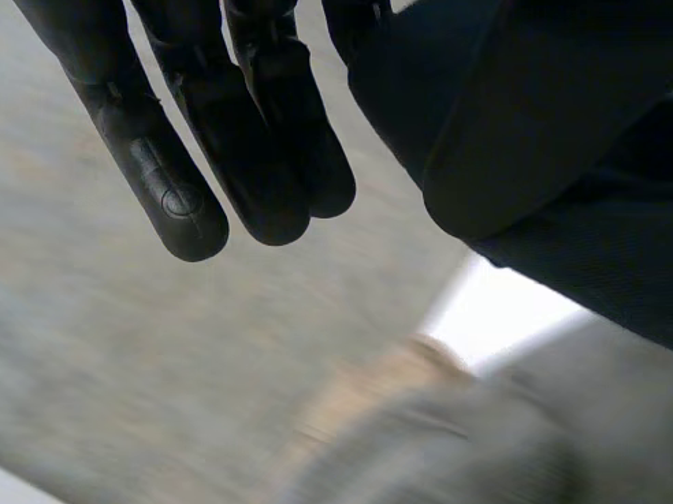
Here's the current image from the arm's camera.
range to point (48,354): 55.3 cm.
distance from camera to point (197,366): 58.0 cm.
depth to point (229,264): 57.7 cm.
